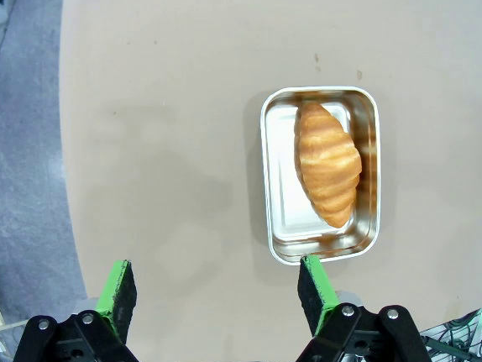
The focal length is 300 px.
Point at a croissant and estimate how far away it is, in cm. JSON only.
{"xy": [327, 155], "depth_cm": 30.4}
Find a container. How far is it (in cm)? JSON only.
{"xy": [298, 233], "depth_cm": 36.9}
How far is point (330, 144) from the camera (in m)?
0.304
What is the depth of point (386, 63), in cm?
33.0
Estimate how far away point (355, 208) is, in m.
0.359
